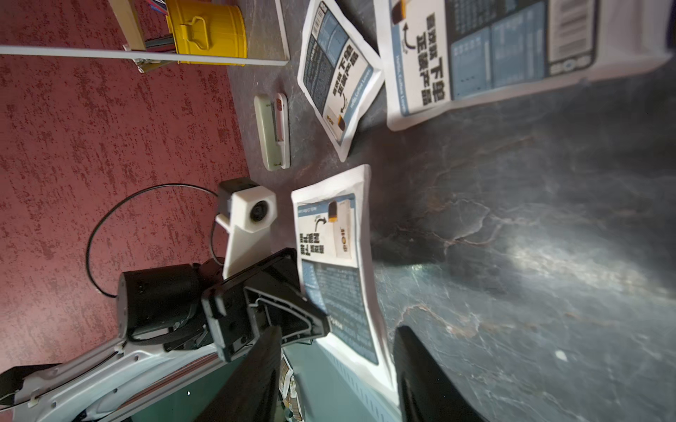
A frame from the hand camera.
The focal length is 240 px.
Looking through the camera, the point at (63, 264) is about 21 inches away.
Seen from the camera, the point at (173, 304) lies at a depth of 9 inches.
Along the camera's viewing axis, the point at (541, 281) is 5 inches out.
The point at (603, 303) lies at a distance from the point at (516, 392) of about 3 inches.
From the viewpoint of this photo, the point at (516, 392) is 6 inches away.
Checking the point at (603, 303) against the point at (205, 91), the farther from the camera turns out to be the point at (205, 91).
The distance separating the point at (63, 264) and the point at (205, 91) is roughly 20 inches.
